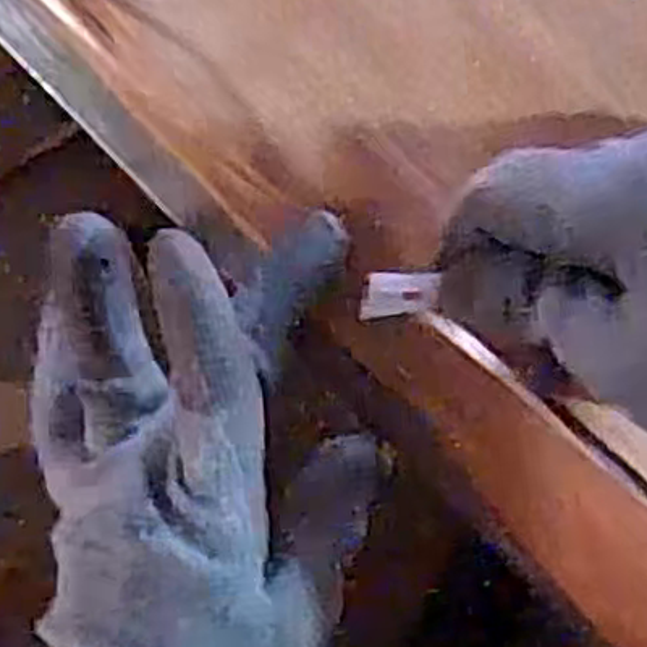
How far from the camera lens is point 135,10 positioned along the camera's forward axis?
31.7cm

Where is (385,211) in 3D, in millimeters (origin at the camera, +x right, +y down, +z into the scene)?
(18, -32, 314)

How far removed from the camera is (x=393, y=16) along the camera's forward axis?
304 mm

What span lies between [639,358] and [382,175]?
0.10 metres

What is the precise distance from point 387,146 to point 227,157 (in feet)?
0.15

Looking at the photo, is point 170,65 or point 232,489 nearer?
point 232,489

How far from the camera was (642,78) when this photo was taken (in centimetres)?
30.3

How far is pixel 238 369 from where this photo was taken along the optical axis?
0.28 m

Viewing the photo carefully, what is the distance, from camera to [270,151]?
1.044 feet

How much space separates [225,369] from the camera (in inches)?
11.08

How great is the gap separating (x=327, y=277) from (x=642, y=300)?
0.342 ft

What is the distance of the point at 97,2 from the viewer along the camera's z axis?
317 mm

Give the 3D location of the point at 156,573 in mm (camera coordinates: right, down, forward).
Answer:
(-43, 64, 291)

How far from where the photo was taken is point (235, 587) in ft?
0.95

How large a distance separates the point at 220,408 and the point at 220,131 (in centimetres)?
8.5

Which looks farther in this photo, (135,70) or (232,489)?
(135,70)

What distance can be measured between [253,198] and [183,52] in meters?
0.05

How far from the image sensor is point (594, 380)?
25.4 centimetres

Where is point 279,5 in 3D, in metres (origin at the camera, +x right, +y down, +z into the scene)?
(-0.012, -0.089, 0.308)

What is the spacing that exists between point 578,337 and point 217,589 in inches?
4.44
